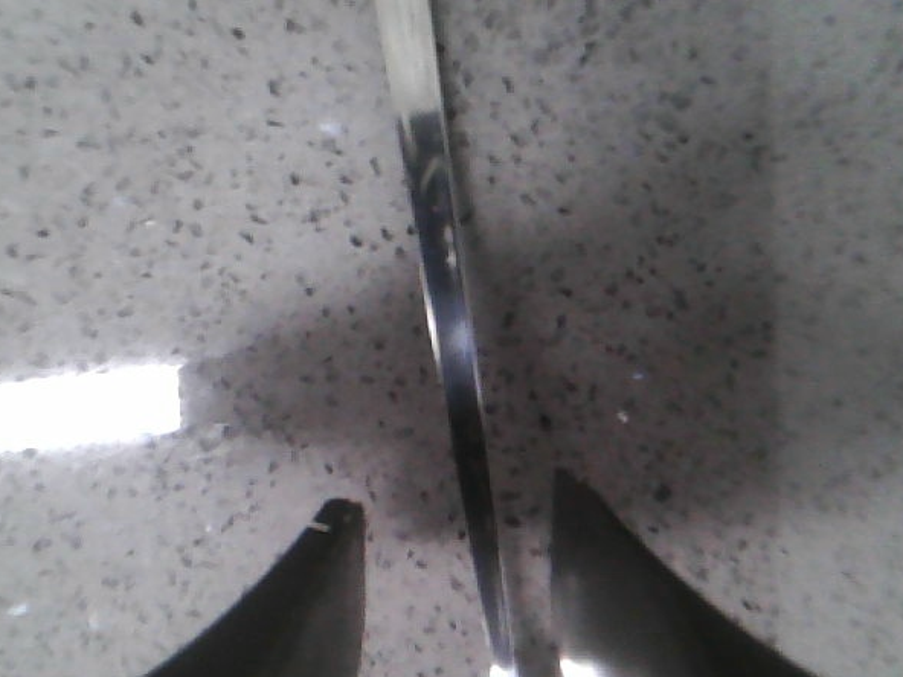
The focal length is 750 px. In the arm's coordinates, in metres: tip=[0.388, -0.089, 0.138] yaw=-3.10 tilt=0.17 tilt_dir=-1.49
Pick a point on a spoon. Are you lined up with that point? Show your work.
Spoon: pixel (400, 51)
Spot straight below the gripper: (466, 487)
Error right in the picture ≈ -0.010 m
Error up in the picture ≈ 0.077 m
Picture right, in the arm's axes = (cos(yaw), sin(yaw)) = (cos(-3.10), sin(-3.10)) = (-0.999, -0.042)
Picture up, in the arm's axes = (-sin(yaw), cos(yaw)) = (0.042, -0.999)
Move = error right × picture right + error up × picture up = -0.010 × (-0.999, -0.042) + 0.077 × (0.042, -0.999) = (0.013, -0.077) m
Goal = tip + move = (0.388, -0.089) + (0.013, -0.077) = (0.401, -0.166) m
Distance to move = √(0.013² + (-0.077)²) = 0.078 m
Lined up (within 0.02 m)? 0.078 ≥ 0.02, so no
